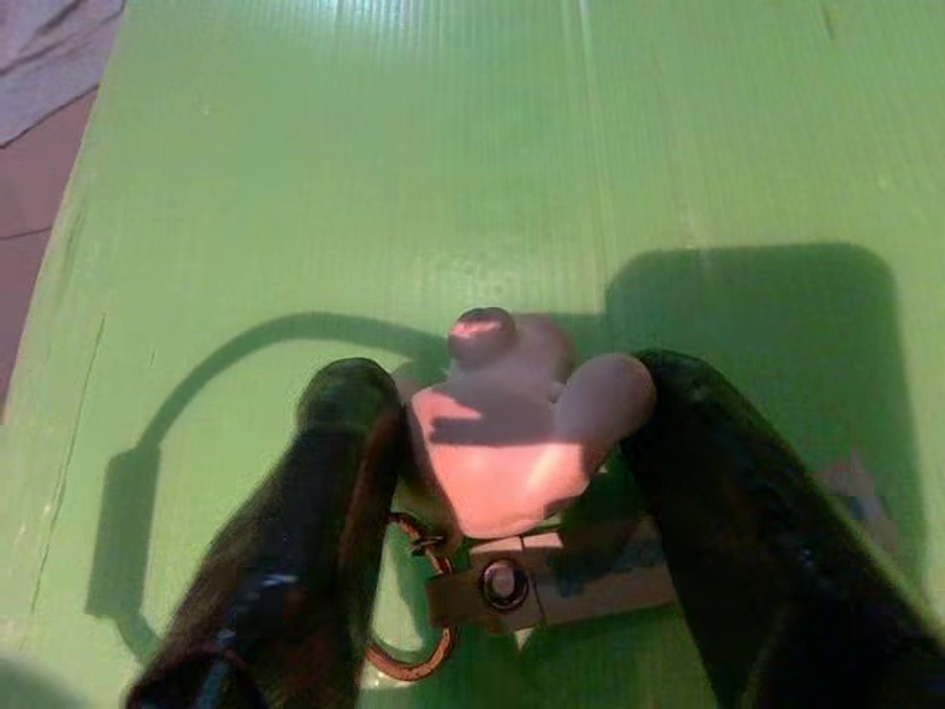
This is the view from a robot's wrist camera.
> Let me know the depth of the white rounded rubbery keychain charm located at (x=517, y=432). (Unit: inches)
3.5 in, roughly.
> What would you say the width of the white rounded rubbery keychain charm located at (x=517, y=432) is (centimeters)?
Around 3.8 cm across.
